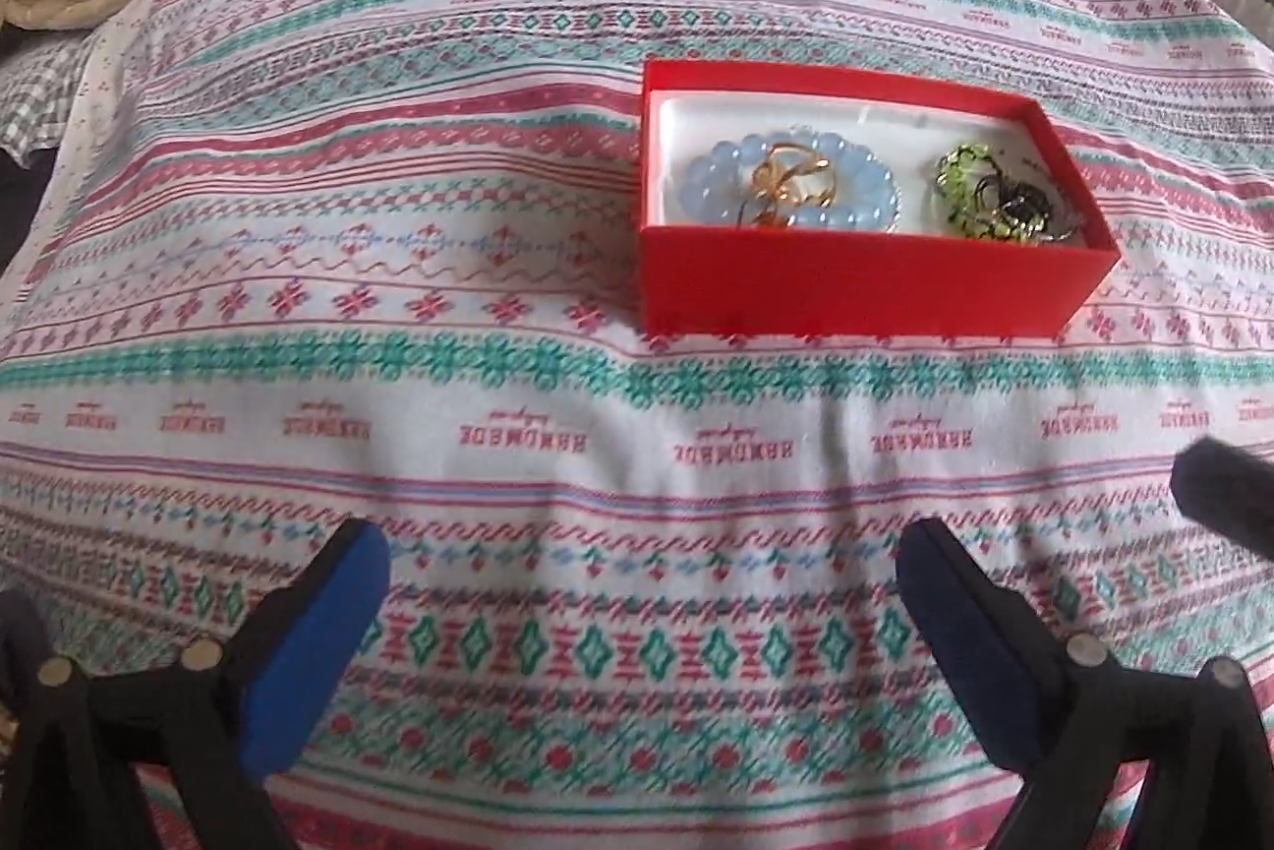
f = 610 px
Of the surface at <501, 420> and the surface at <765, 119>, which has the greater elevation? The surface at <765, 119>
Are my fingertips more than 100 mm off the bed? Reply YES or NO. NO
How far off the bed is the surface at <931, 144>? About 29 mm
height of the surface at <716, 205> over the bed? About 33 mm
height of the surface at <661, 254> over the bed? About 34 mm
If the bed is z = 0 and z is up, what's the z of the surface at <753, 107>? About 31 mm
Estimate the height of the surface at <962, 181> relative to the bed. About 32 mm
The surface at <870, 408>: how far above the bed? About 0 mm
